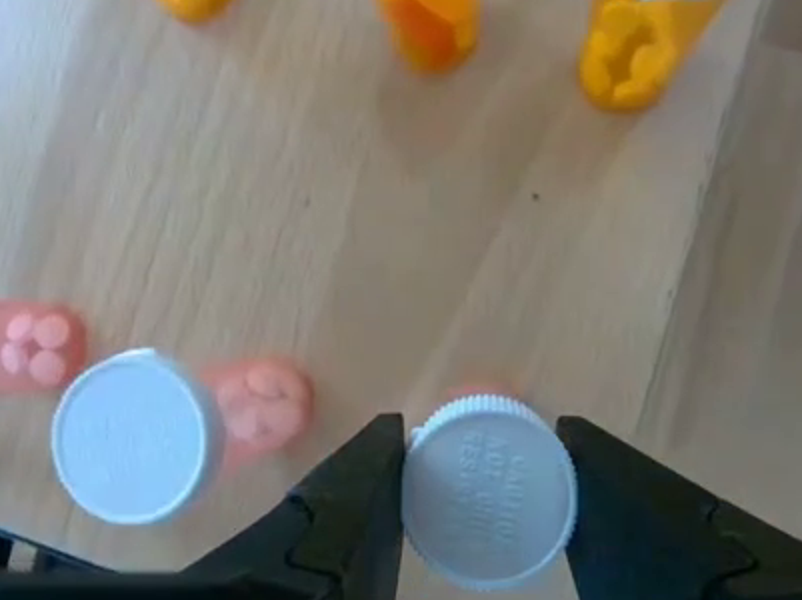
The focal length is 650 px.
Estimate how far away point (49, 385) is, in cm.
16.2
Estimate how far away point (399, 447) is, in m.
0.091
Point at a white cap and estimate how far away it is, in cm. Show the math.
Pixel: (489, 479)
Edges: (490, 397), (490, 589)
Size in the image = 589 − 397 = 192 px
Actual size ≈ 2.7 cm
Depth = focal length × actual size / size in the image = 650 × 2.7 / 192 = 9.1 cm
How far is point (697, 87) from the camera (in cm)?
14.4
